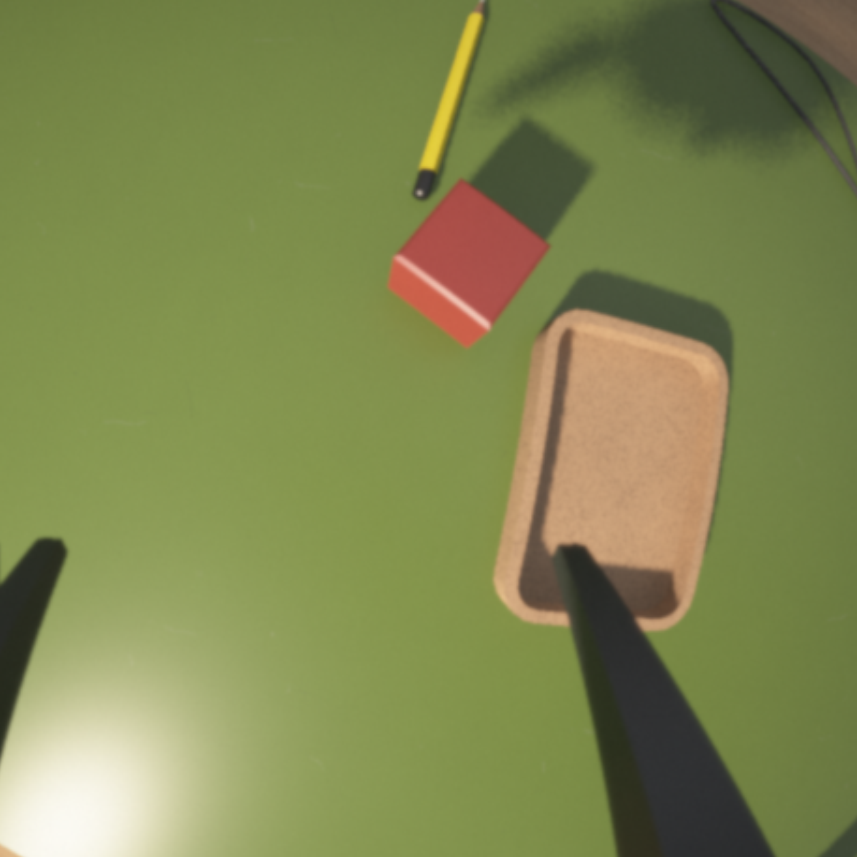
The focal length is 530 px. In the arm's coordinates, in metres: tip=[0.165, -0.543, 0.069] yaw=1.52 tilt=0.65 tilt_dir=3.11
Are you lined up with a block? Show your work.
Block: pixel (466, 262)
Where the gripper would land if lowered straight down: (332, 491)
Offset right in the image ≈ 0.048 m
Offset up in the image ≈ 0.082 m
Image right, in the arm's axes = (cos(yaw), sin(yaw)) = (cos(1.52), sin(1.52)) = (0.051, 0.999)
Image up, in the arm's axes = (-sin(yaw), cos(yaw)) = (-0.999, 0.051)
Move = offset right × image right + offset up × image up = 0.048 × (0.051, 0.999) + 0.082 × (-0.999, 0.051) = (-0.079, 0.052) m
New position = tip + move = (0.165, -0.543) + (-0.079, 0.052) = (0.086, -0.491) m
Length of the move = √((-0.079)² + 0.052²) = 0.095 m
Lined up (within 0.02 m)? 0.095 ≥ 0.02, so no
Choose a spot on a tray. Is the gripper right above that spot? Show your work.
Tray: pixel (614, 466)
Where the gripper would land if lowered straight down: (332, 491)
Offset right in the image ≈ 0.121 m
Offset up in the image ≈ 0.009 m
Image right, in the arm's axes = (cos(yaw), sin(yaw)) = (cos(1.52), sin(1.52)) = (0.051, 0.999)
Image up, in the arm's axes = (-sin(yaw), cos(yaw)) = (-0.999, 0.051)
Move = offset right × image right + offset up × image up = 0.121 × (0.051, 0.999) + 0.009 × (-0.999, 0.051) = (-0.003, 0.121) m
New position = tip + move = (0.165, -0.543) + (-0.003, 0.121) = (0.162, -0.422) m
Length of the move = √((-0.003)² + 0.121²) = 0.121 m
Lined up (within 0.02 m)? 0.121 ≥ 0.02, so no
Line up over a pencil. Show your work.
Pencil: pixel (448, 107)
Where the gripper would land if lowered straight down: (332, 491)
Offset right in the image ≈ 0.051 m
Offset up in the image ≈ 0.171 m
Image right, in the arm's axes = (cos(yaw), sin(yaw)) = (cos(1.52), sin(1.52)) = (0.051, 0.999)
Image up, in the arm's axes = (-sin(yaw), cos(yaw)) = (-0.999, 0.051)
Move = offset right × image right + offset up × image up = 0.051 × (0.051, 0.999) + 0.171 × (-0.999, 0.051) = (-0.168, 0.060) m
New position = tip + move = (0.165, -0.543) + (-0.168, 0.060) = (-0.003, -0.483) m
Length of the move = √((-0.168)² + 0.060²) = 0.178 m
Already lined up (within 0.02 m)? 0.178 ≥ 0.02, so no
